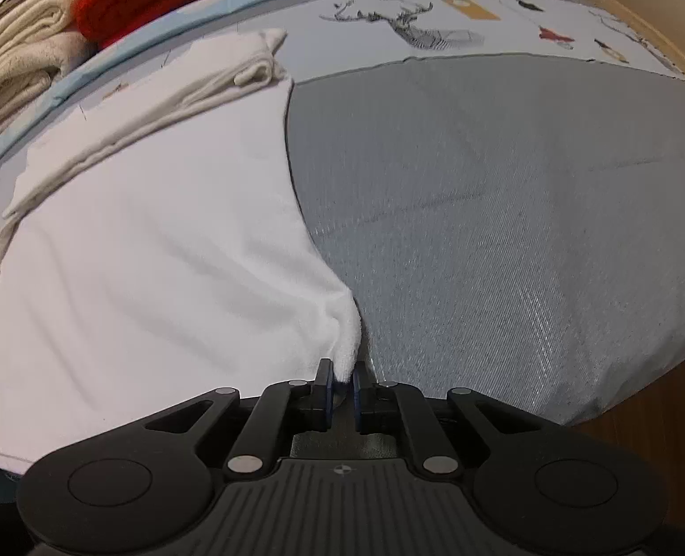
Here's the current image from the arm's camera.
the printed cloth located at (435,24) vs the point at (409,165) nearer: The point at (409,165).
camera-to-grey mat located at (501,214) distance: 8.2 in.
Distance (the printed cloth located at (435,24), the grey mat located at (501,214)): 13.7 in.
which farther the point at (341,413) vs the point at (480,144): The point at (480,144).
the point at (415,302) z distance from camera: 7.4 in.
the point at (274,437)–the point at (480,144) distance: 10.2 in.
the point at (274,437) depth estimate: 2.6 in.
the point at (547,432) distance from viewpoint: 2.3 in.
